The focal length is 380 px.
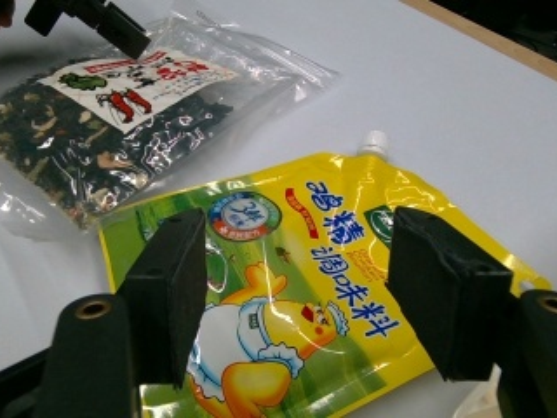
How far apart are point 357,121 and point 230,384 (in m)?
0.223

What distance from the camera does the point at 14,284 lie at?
20.2cm

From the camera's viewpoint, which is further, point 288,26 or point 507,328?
point 288,26

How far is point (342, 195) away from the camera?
0.240 m

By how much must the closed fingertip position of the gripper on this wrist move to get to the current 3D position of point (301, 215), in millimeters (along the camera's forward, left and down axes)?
(111, -9, -3)

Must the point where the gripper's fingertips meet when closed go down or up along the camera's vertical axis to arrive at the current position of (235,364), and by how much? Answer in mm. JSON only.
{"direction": "down", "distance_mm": 60}

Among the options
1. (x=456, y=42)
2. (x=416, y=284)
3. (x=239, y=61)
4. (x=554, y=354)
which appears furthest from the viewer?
(x=456, y=42)

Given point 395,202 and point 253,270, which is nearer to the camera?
point 253,270

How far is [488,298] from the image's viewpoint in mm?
71

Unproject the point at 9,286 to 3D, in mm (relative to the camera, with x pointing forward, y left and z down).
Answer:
(201, 148, 43)

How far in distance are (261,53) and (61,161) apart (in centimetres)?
21.3

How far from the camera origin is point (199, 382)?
6.12 inches

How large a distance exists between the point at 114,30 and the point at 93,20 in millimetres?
17

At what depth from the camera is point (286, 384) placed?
0.523ft

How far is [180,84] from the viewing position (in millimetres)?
286

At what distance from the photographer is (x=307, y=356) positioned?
167 millimetres

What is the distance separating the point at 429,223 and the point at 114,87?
0.254 metres

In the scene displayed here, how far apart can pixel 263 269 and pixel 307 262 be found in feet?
0.081

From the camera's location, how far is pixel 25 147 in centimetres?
23.2

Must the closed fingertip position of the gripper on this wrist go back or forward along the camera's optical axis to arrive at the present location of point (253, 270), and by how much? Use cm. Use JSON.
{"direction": "forward", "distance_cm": 7.9}

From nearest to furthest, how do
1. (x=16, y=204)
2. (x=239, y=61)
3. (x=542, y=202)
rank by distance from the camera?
(x=16, y=204), (x=542, y=202), (x=239, y=61)

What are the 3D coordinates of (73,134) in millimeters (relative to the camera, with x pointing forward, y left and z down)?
(237, 131, -47)

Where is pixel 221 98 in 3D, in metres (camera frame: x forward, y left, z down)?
(0.292, 0.044, -0.086)

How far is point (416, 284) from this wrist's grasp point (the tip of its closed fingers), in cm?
3.8

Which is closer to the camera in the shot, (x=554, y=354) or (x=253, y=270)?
(x=554, y=354)

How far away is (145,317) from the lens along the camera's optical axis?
69 mm

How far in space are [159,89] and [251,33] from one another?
151mm
